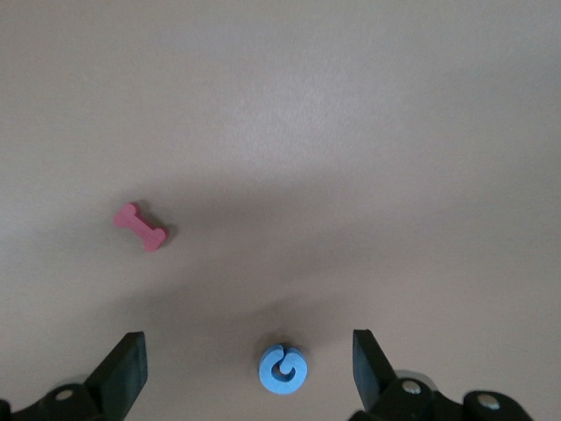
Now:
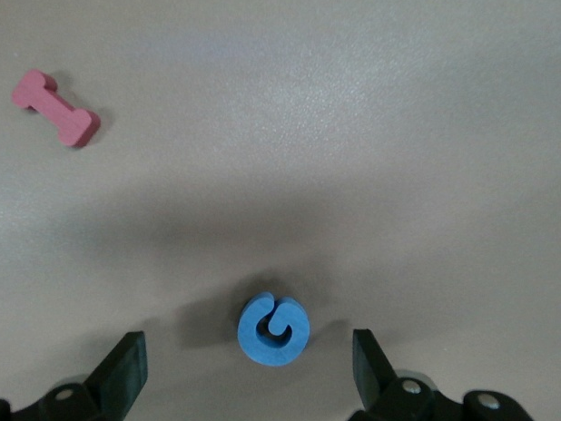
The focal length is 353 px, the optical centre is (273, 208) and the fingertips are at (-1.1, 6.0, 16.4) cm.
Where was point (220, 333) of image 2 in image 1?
[245, 372]
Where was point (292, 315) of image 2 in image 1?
[296, 361]
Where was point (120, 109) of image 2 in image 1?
[182, 223]
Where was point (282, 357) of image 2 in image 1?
[289, 388]
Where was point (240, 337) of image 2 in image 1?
[260, 375]
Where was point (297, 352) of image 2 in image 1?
[299, 384]
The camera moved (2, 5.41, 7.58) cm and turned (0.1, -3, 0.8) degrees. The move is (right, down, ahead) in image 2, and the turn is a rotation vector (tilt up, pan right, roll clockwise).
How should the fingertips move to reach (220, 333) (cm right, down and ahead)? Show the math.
Same point in image 1: (245, 372)
Lens distortion: small
Corrected for the turn = (245, 372) rotated by (-0.1, 3, -0.8) degrees = (266, 373)
Disparity in x = 266 − 220 = 46 px
Pixels from centre = 266 − 273 = -7 px
Depth = (focal length × move right − pixels from centre × move ahead) / disparity = (353 × 2 − (-7) × 7.58) / 46 = (706 − (-53.06)) / 46 = 759.06 / 46 = 16.5 cm
Right of the camera = (x − centre x) × depth / focal length = (220 − 273) × 16.5 / 353 = -2.5 cm
Down from the camera = (y − centre y) × depth / focal length = (333 − 208) × 16.5 / 353 = 5.8 cm
Offset = (right, down, depth) − fingertips = (-2.5, 5.8, 16.5) − (-1.1, 6.0, 16.4) = (-1.4, -0.2, 0.1) cm
Between the fingers? yes
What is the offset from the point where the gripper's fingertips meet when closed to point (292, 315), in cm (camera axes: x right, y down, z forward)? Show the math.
Same point in image 1: (296, 361)
Lens distortion: small
Corrected for the turn = (296, 361) rotated by (-0.1, 3, -0.8) degrees = (317, 362)
Disparity in y = 362 − 315 = 47 px
Pixels from centre = 362 − 208 = 154 px
Depth = (focal length × move down − pixels from centre × move ahead) / disparity = (353 × 5.41 − 154 × 7.58) / 47 = (1909.73 − 1167.32) / 47 = 742.41 / 47 = 15.8 cm
Right of the camera = (x − centre x) × depth / focal length = (292 − 273) × 15.8 / 353 = 0.9 cm
Down from the camera = (y − centre y) × depth / focal length = (315 − 208) × 15.8 / 353 = 4.8 cm
Offset = (right, down, depth) − fingertips = (0.9, 4.8, 15.8) − (-1.1, 6.0, 16.4) = (2.0, -1.2, -0.6) cm
Between the fingers? maybe
